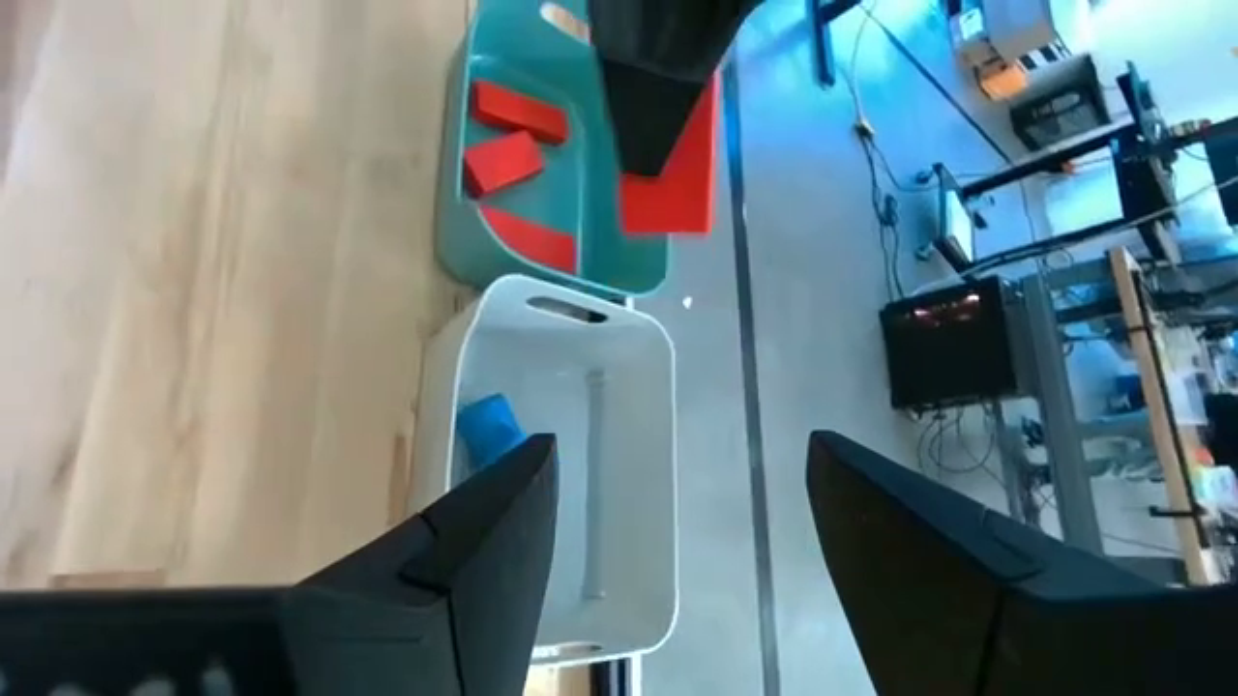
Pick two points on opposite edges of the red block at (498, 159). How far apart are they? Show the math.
True size ≈ 3.3 cm
Edge pixels: (492, 139), (507, 185)
Size in the image = √((507 - 492)² + (185 - 139)²) = 48 px
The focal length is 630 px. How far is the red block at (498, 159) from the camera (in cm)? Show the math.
Distance from the camera = focal length · true size / size in the image = 630 · 3.3 / 48 = 43.3 cm
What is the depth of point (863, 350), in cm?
260.8
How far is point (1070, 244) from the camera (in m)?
3.042
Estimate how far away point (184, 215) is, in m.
0.310
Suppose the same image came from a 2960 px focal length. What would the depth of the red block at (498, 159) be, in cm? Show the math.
Distance from the camera = focal length · true size / size in the image = 2960 · 3.3 / 48 = 203.5 cm
